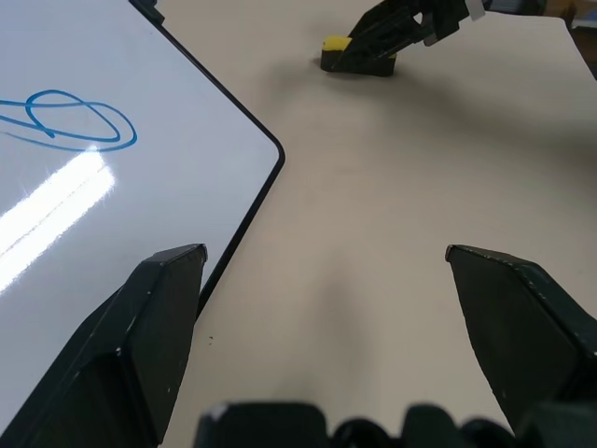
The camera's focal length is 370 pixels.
[request] Figure out whether point (x=33, y=276) or point (x=116, y=400) is nearer the camera.
[reply] point (x=116, y=400)
[request] Note to self: check how much farther point (x=22, y=174) is from the camera than point (x=177, y=345).
[reply] 50 millimeters
[request] What depth would a depth sensor at the camera report for point (x=354, y=309)?
[reply] 178 millimeters
[request] Estimate the camera's range to point (x=282, y=223).
[reply] 215 millimeters
[request] How far does point (x=33, y=276) sit from point (x=116, y=400)?
[reply] 81 millimeters
